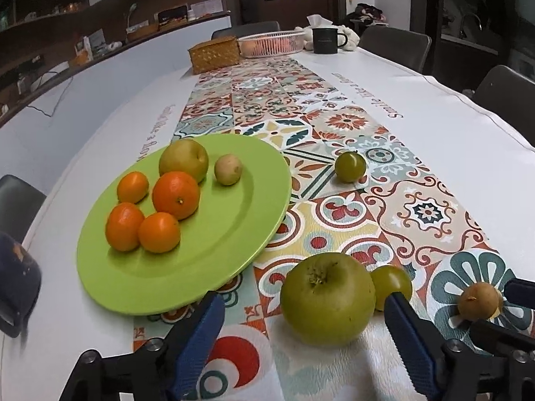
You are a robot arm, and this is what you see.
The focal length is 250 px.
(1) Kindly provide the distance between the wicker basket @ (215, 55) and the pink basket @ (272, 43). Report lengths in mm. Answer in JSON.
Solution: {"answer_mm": 193}
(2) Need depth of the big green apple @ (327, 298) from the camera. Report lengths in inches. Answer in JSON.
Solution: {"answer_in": 4.3}
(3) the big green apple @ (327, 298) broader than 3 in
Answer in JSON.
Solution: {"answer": false}
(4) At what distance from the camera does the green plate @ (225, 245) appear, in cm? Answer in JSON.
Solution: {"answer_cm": 17.0}
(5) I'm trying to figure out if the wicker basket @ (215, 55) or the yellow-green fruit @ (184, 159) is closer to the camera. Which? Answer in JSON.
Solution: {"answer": "yellow-green fruit"}
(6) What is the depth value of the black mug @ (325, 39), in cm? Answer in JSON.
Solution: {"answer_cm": 65.4}
